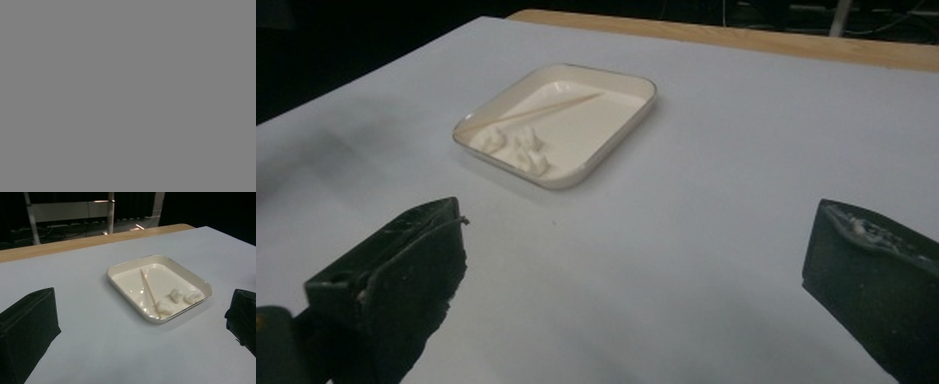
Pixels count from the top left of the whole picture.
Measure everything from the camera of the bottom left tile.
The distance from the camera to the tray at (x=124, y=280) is 12.8 inches.
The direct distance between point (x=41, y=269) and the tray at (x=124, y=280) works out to 6.4 inches.
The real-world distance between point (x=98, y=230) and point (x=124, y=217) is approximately 19.0 inches.
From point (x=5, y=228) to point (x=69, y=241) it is 51.0 inches.
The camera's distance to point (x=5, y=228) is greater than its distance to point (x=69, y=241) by 36.1 inches.
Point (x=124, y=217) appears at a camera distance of 90.8 inches.
